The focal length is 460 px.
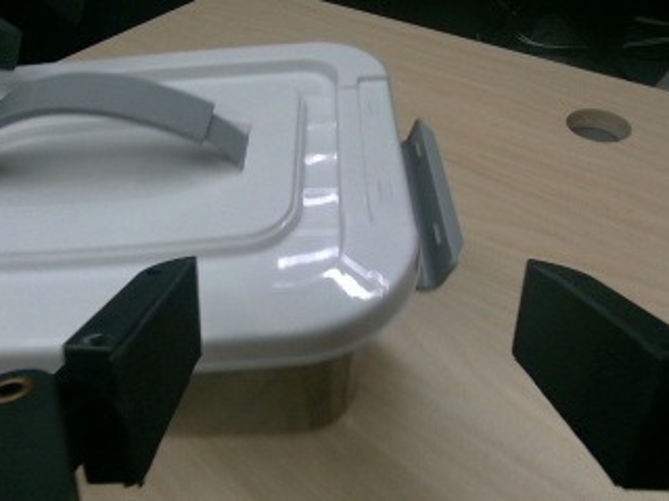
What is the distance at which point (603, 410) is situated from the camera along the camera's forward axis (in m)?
0.08

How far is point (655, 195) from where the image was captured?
0.33m

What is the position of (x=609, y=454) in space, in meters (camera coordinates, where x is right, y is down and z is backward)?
(0.045, 0.033, -0.075)

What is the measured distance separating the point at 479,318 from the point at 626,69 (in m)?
1.74

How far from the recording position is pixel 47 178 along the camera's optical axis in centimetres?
17.9

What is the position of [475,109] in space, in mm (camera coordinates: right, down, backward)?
(123, -123, -403)

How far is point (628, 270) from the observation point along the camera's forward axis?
0.950 ft

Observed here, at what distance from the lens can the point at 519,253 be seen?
0.30 meters

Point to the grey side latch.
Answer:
(433, 205)

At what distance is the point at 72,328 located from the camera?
0.12 meters

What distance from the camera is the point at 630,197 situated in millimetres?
329

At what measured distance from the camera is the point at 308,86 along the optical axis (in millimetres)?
213

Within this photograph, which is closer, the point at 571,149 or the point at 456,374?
the point at 456,374

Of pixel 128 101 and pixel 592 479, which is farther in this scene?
pixel 592 479

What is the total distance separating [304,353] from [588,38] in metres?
1.98

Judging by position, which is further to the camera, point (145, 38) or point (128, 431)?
point (145, 38)

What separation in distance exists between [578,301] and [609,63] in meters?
1.91

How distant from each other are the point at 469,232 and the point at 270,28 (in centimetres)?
38.0
